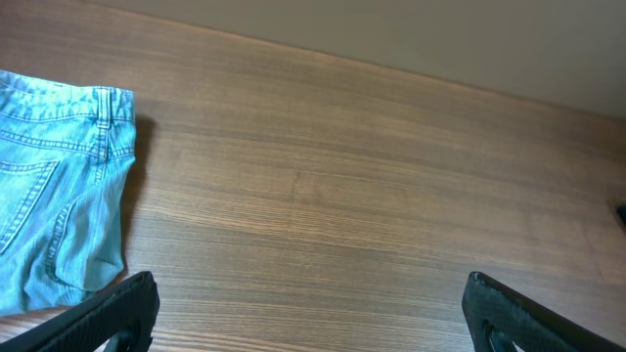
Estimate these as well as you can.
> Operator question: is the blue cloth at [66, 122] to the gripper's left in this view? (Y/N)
Y.
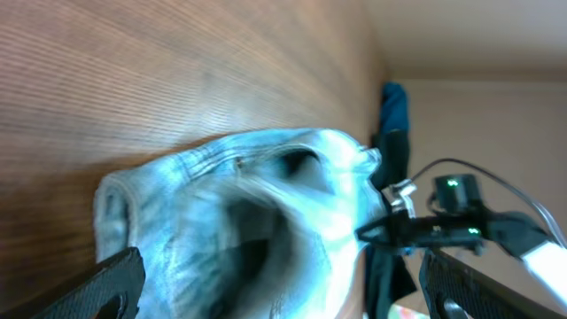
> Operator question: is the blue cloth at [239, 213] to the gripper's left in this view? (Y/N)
Y.
